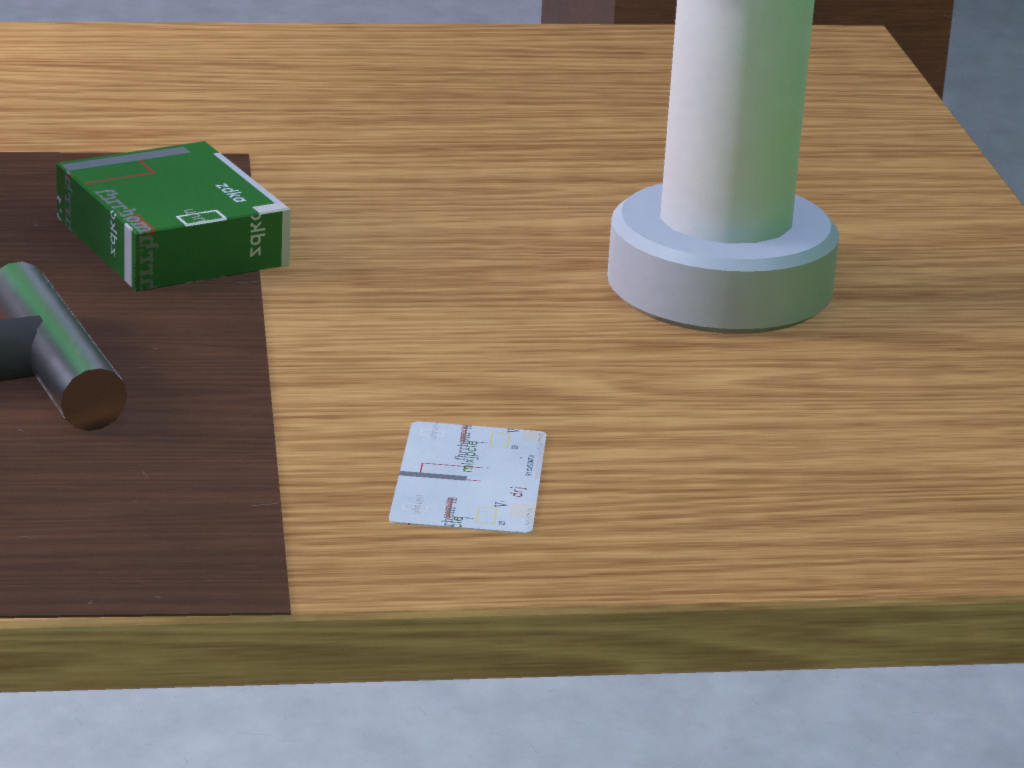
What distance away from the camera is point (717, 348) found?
126.5 cm

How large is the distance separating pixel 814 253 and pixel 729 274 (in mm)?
42

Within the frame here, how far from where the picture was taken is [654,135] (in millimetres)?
1495

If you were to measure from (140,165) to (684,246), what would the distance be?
255 mm

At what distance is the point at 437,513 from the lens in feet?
3.657

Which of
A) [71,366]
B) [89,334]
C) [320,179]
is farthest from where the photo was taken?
[320,179]

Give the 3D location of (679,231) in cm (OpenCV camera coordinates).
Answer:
(7.3, -6.6, 128.8)

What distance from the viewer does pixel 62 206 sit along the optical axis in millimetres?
1344

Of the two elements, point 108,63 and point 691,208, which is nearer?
point 691,208

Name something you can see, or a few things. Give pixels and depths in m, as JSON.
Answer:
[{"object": "card", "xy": [469, 478], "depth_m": 1.142}]

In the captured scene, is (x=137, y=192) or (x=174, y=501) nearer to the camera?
(x=174, y=501)

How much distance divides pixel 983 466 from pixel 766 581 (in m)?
0.139

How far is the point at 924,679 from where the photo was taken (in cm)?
245.9

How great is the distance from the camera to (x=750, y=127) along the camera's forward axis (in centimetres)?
125.8

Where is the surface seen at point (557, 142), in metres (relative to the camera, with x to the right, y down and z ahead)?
(0.023, -0.120, 1.478)

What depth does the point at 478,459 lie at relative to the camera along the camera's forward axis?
3.795 ft

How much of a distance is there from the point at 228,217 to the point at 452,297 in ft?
0.340

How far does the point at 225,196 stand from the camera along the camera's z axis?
1314mm
